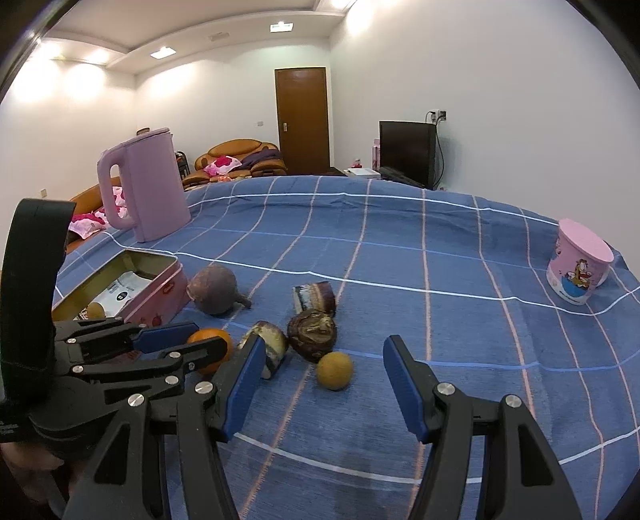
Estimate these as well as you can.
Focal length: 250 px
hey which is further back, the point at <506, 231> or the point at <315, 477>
point at <506, 231>
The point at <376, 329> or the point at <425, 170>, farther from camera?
point at <425, 170>
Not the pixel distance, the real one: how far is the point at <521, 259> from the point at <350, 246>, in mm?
264
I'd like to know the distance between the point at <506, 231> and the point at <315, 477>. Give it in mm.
384
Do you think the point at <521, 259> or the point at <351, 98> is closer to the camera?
point at <521, 259>
